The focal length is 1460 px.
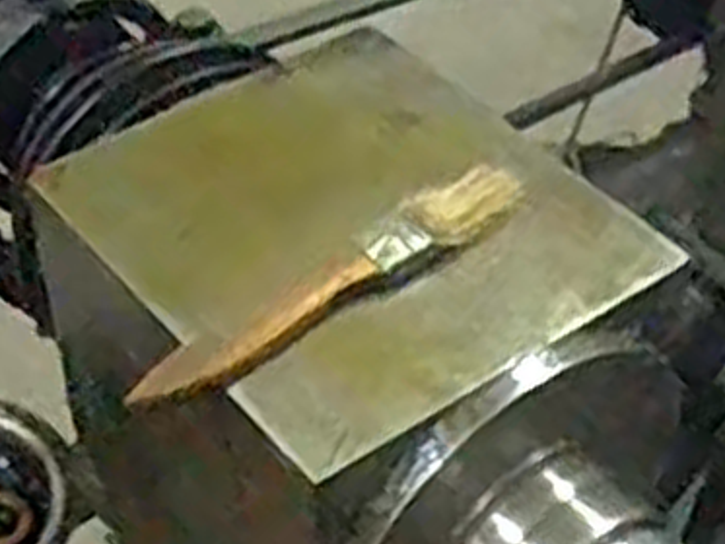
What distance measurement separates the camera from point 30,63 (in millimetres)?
633

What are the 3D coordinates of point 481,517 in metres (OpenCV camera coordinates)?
(0.037, 0.078, 0.462)

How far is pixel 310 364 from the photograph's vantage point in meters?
0.45

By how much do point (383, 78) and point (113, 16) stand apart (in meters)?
0.16

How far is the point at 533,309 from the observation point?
467 mm

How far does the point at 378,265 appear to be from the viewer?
471 mm

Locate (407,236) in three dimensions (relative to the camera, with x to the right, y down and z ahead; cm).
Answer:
(1.4, -1.2, 47.8)

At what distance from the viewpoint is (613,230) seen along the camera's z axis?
0.49 meters

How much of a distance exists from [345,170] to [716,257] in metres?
0.24

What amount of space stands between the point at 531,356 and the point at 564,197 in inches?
2.94

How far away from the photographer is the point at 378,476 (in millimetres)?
430

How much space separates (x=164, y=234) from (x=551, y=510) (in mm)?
159

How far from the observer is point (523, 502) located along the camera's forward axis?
1.522 ft

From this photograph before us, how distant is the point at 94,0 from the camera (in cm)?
64.3

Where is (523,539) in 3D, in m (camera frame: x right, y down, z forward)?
(0.050, 0.083, 0.453)

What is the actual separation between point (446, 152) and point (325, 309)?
0.10 m

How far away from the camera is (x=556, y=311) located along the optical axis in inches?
18.34

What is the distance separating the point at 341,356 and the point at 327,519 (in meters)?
0.05
